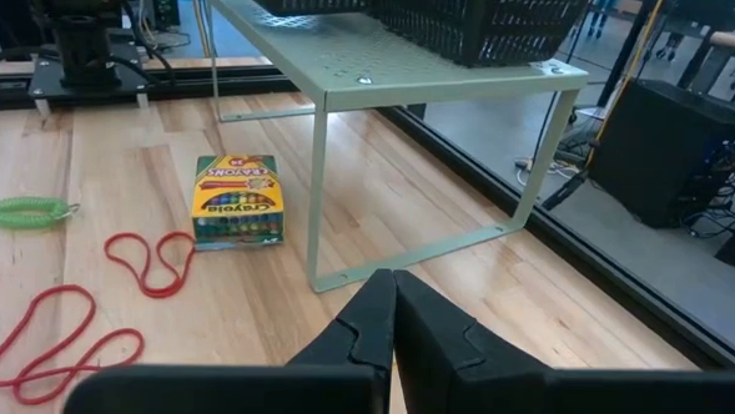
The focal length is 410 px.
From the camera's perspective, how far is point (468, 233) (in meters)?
0.387

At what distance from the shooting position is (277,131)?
516 millimetres

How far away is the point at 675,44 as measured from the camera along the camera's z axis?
111.77 inches

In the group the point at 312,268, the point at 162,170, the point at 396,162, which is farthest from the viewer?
the point at 396,162

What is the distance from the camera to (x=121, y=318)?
260mm

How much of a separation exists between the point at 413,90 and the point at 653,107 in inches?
86.88

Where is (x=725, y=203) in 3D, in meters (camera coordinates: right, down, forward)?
(1.806, -0.015, 2.058)

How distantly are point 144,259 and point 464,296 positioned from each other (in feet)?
0.819

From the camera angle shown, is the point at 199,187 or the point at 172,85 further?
the point at 172,85

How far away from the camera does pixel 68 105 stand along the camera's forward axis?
1.615ft

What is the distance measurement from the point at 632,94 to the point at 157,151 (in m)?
2.294

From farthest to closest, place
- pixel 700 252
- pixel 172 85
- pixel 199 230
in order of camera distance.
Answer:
pixel 700 252 > pixel 172 85 > pixel 199 230

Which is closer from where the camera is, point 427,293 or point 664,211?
point 427,293

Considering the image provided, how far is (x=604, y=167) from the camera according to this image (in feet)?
7.267

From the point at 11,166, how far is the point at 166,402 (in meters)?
0.479

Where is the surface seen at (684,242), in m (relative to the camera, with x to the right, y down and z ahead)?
(1.513, 0.170, 1.939)

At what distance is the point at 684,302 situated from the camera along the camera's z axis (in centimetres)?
158.6

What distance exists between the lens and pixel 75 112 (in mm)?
489

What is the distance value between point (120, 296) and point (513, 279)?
0.990ft

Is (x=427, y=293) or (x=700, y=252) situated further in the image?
(x=700, y=252)

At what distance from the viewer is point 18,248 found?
297 mm

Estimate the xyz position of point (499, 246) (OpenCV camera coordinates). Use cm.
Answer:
(12.3, 3.7, 38.0)

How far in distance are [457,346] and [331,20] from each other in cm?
36.8
